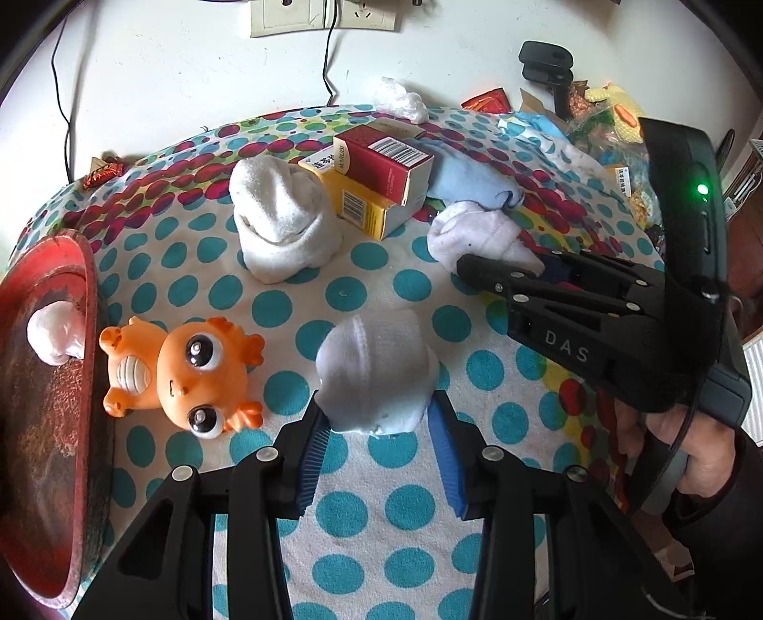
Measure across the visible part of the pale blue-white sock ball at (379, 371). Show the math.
Actual size ≈ 4.5 cm
Endpoints: (316, 371), (438, 371)
Size in pixels = 438 − 316 = 122 px
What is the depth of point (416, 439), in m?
0.139
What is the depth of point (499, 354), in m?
0.165
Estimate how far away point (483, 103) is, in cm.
33.9
